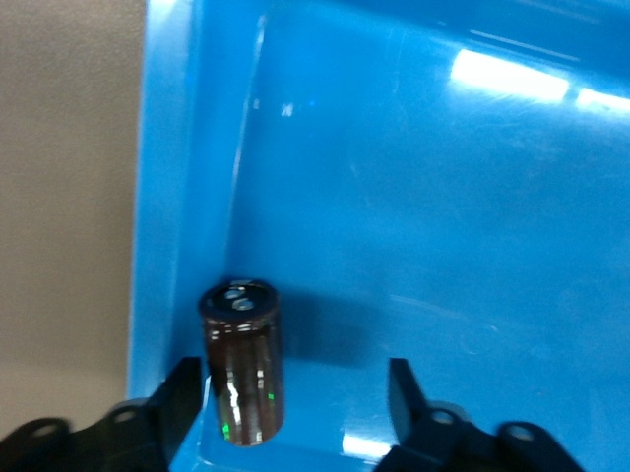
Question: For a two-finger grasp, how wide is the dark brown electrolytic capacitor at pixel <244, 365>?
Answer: Somewhere near 2.7 centimetres.

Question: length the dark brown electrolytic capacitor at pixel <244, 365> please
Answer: I'd put the dark brown electrolytic capacitor at pixel <244, 365> at 6.6 centimetres.

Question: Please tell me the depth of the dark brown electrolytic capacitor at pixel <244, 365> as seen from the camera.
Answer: I'd say 13.8 centimetres.

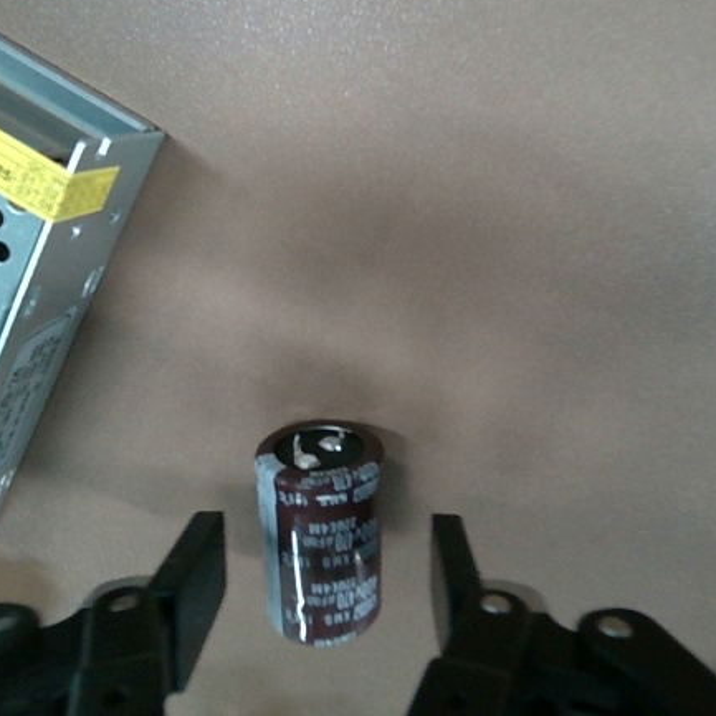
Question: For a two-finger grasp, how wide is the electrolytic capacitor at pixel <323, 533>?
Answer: Somewhere near 2.7 centimetres.

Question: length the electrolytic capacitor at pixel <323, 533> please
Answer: I'd put the electrolytic capacitor at pixel <323, 533> at 5.3 centimetres.

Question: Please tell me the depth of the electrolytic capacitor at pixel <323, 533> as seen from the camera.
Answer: I'd say 14.2 centimetres.

